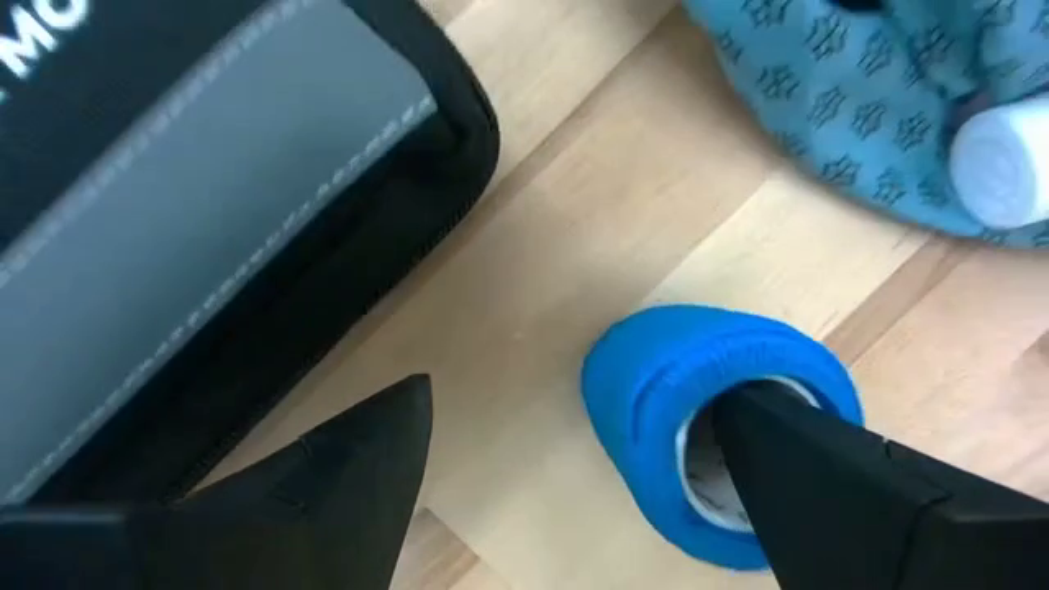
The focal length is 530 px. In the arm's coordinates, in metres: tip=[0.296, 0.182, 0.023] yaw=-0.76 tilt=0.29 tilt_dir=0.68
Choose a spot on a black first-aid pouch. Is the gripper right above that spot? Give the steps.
Black first-aid pouch: at (213, 181)
Spot straight below the gripper: (561, 362)
Offset right in the picture ≈ -0.056 m
Offset up in the picture ≈ 0.038 m
Picture right, in the arm's axes = (cos(yaw), sin(yaw)) = (cos(-0.76), sin(-0.76)) = (0.725, -0.689)
Picture up, in the arm's axes = (-sin(yaw), cos(yaw)) = (0.689, 0.725)
Move = offset right × picture right + offset up × picture up = -0.056 × (0.725, -0.689) + 0.038 × (0.689, 0.725) = (-0.014, 0.066) m
Goal = tip + move = (0.296, 0.182) + (-0.014, 0.066) = (0.282, 0.248) m
Length of the move = √((-0.014)² + 0.066²) = 0.067 m
Lined up (within 0.02 m)? 0.067 ≥ 0.02, so no
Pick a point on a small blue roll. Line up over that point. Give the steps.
Small blue roll: at (646, 410)
Spot straight below the gripper: (561, 362)
Offset right in the picture ≈ 0.011 m
Offset up in the picture ≈ 0.000 m
Picture right, in the arm's axes = (cos(yaw), sin(yaw)) = (cos(-0.76), sin(-0.76)) = (0.725, -0.689)
Picture up, in the arm's axes = (-sin(yaw), cos(yaw)) = (0.689, 0.725)
Move = offset right × picture right + offset up × picture up = 0.011 × (0.725, -0.689) + 0.000 × (0.689, 0.725) = (0.008, -0.008) m
Goal = tip + move = (0.296, 0.182) + (0.008, -0.008) = (0.304, 0.174) m
Length of the move = √(0.008² + (-0.008)²) = 0.011 m
Already lined up (within 0.02 m)? 0.011 < 0.02, so yes
